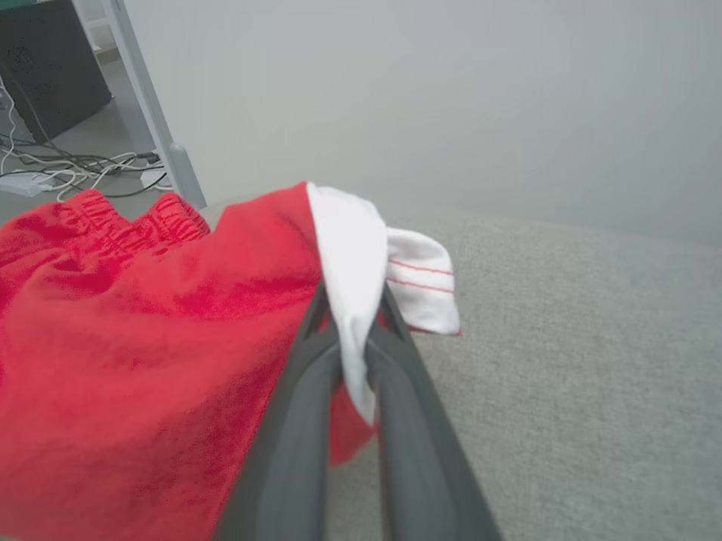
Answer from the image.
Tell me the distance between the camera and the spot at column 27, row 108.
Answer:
The spot at column 27, row 108 sits 1.189 m from the camera.
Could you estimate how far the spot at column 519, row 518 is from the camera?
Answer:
From where the picture was taken, the spot at column 519, row 518 is about 0.137 m away.
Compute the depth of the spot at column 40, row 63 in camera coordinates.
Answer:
The range from the camera to the spot at column 40, row 63 is 1.199 m.
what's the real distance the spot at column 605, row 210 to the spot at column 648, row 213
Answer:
Straight-line distance, the spot at column 605, row 210 to the spot at column 648, row 213: 0.053 m.
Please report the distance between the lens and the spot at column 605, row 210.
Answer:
The z-distance from the camera to the spot at column 605, row 210 is 0.503 m.
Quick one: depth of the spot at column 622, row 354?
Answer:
Relative to the camera, the spot at column 622, row 354 sits at a depth of 0.191 m.
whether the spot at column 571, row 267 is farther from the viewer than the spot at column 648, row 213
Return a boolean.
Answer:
False
